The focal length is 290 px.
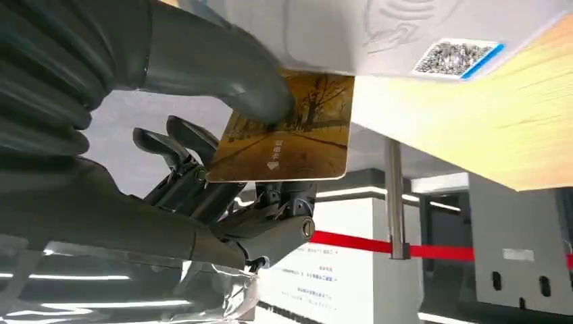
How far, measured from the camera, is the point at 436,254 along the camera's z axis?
1.17 meters

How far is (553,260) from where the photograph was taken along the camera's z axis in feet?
2.47

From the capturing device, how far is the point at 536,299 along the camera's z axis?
750mm

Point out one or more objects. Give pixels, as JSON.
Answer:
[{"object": "white sensor", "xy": [378, 34]}, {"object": "golden card", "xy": [287, 144]}]

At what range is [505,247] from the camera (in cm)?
82.1

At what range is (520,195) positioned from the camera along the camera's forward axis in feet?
2.72
